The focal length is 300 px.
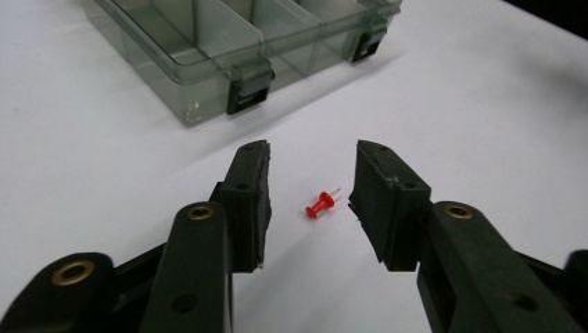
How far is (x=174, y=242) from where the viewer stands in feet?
0.21

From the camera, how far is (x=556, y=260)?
0.17 metres

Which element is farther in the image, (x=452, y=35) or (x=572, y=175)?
(x=452, y=35)

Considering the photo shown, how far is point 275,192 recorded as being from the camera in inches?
6.01

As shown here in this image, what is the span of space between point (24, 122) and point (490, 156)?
27.8 centimetres

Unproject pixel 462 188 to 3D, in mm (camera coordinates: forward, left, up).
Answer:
(185, -104, -13)

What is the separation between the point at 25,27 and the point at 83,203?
0.14 m

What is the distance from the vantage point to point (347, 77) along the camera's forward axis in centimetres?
23.0

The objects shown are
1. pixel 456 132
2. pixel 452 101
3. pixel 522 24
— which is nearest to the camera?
pixel 456 132

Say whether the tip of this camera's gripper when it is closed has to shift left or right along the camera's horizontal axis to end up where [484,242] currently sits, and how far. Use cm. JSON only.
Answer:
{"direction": "right", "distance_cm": 2.9}

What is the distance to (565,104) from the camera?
0.28 meters

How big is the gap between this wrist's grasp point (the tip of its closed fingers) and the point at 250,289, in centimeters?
5.6

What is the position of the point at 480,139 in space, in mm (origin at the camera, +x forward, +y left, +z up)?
(220, -137, 20)

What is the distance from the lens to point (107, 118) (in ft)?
0.52

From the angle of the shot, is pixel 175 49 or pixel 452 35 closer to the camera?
pixel 175 49

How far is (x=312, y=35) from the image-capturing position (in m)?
0.18

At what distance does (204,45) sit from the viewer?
0.657 ft

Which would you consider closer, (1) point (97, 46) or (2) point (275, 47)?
(2) point (275, 47)

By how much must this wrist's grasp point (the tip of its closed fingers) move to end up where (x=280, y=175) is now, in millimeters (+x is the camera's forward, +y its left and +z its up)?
(48, 17, -3)

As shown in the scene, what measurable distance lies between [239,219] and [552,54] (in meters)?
0.44

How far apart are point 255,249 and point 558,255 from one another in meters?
0.18

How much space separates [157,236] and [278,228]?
0.05 metres

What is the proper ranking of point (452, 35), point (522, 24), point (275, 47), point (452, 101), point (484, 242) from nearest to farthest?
point (484, 242) < point (275, 47) < point (452, 101) < point (452, 35) < point (522, 24)

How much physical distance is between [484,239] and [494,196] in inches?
5.96

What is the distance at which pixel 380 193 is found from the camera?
3.31 inches

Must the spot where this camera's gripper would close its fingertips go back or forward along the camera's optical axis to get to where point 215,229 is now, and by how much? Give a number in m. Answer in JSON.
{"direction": "back", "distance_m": 0.045}

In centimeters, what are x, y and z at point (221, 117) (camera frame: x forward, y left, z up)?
(17.6, 4.3, 2.9)
